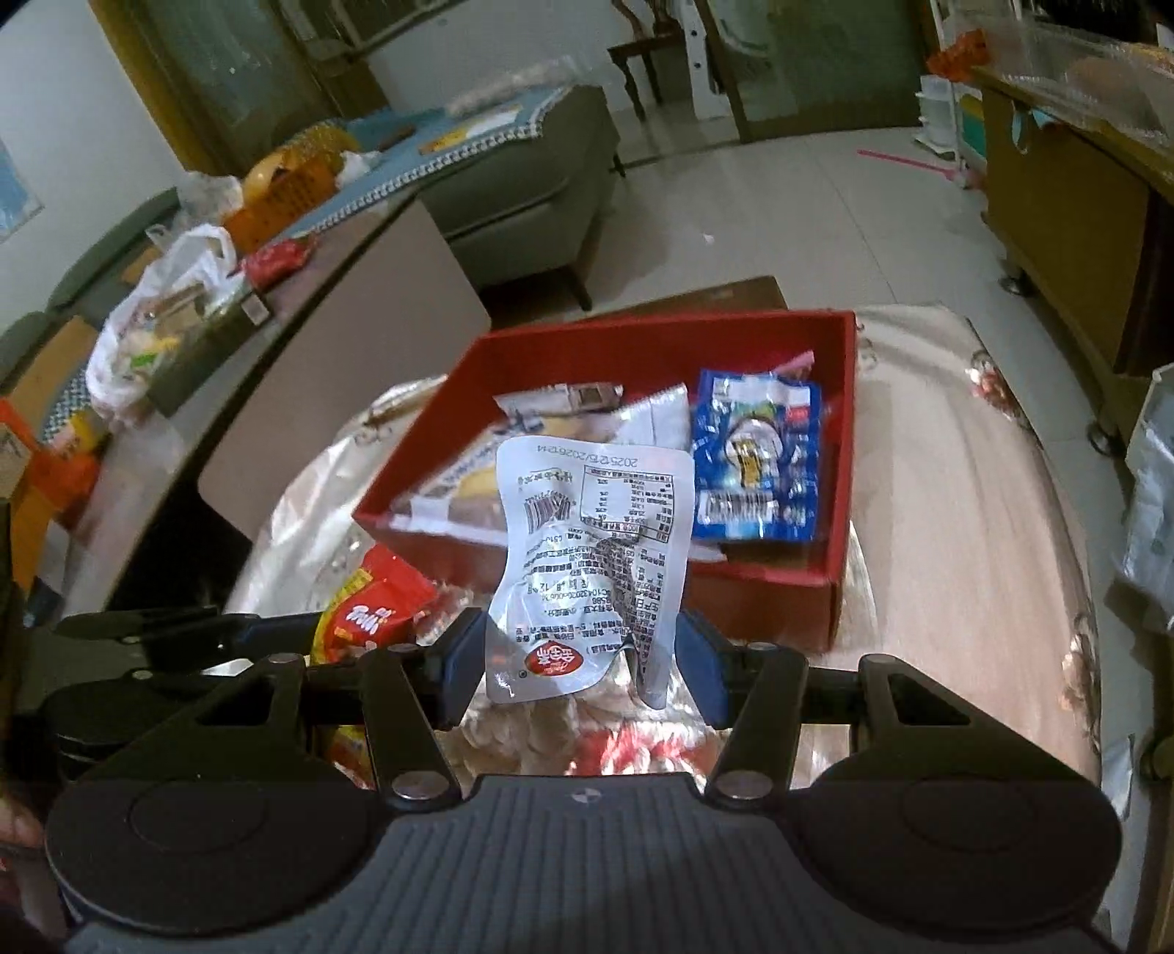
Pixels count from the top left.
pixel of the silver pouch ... (595, 558)
